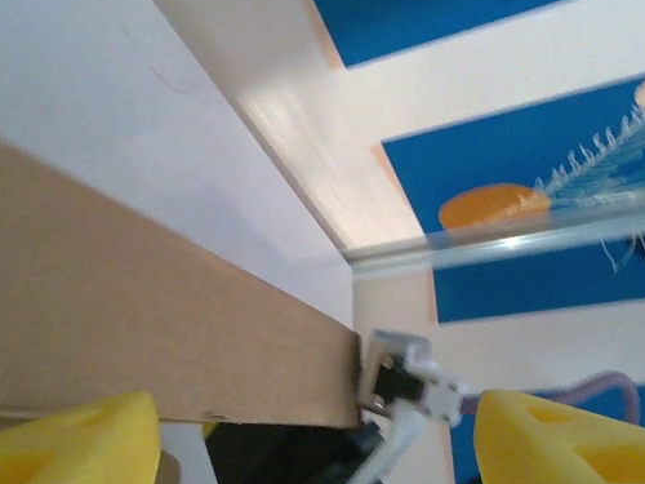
[request] If I'm looking through this camera, how far away is the spot at pixel x=250, y=239? Use a full sentence.
[reply] In this image, the depth of the spot at pixel x=250, y=239 is roughly 53.7 cm.
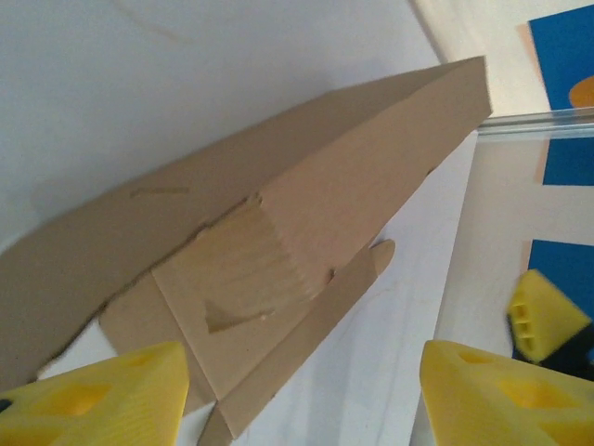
[request] If I'm looking through this camera, how far away is the spot at pixel x=101, y=338? Use a full sentence.
[reply] In this image, the depth of the spot at pixel x=101, y=338 is roughly 25.1 cm.
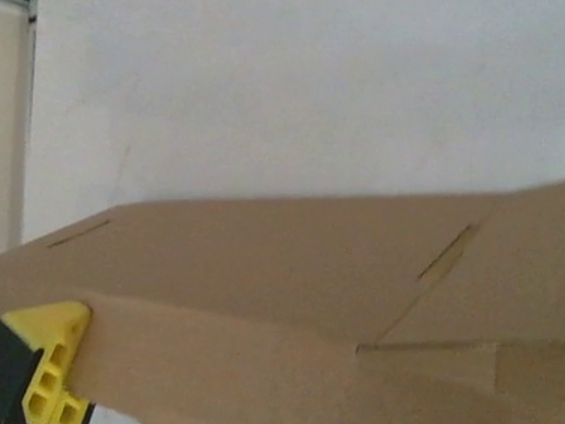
[request] If I'm looking through this camera, how far away is the spot at pixel x=394, y=74? Use a full sentence.
[reply] In this image, the depth of the spot at pixel x=394, y=74 is roughly 36.6 cm.
